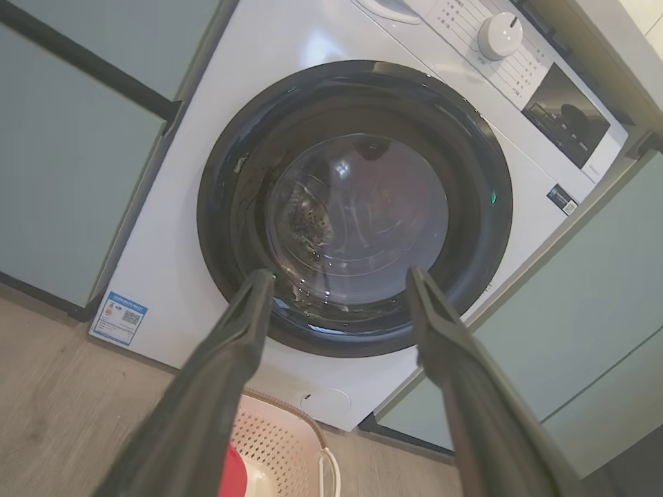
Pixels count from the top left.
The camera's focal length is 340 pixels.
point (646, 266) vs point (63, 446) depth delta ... 10 centimetres
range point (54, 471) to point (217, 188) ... 47 centimetres
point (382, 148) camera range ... 50 centimetres
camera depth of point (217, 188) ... 48 centimetres
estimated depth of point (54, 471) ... 49 centimetres
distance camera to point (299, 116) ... 45 centimetres
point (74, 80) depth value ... 44 centimetres
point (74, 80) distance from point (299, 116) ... 29 centimetres
